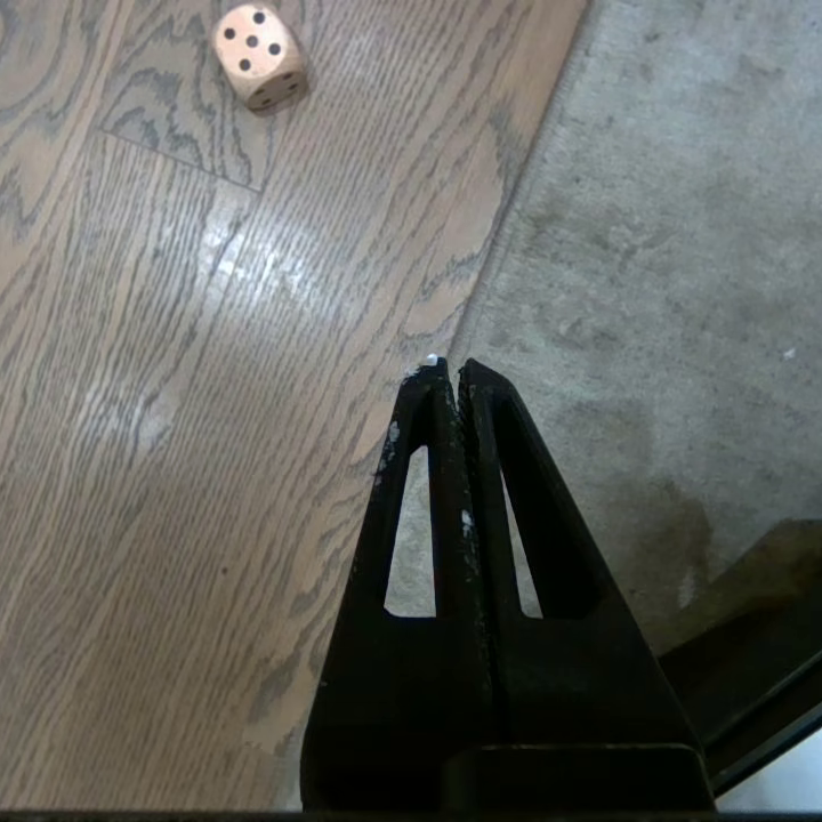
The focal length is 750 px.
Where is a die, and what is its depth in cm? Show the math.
Pixel: (260, 56)
Edge pixels: (224, 71), (294, 37)
Size in pixels = √((294 - 224)² + (71 - 37)²) = 78 px
Actual size ≈ 4.9 cm
Distance = focal length × actual size / size in pixels = 750 × 4.9 / 78 = 47.1 cm
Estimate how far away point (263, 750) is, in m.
0.57
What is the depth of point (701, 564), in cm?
54.6
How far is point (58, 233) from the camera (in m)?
0.53
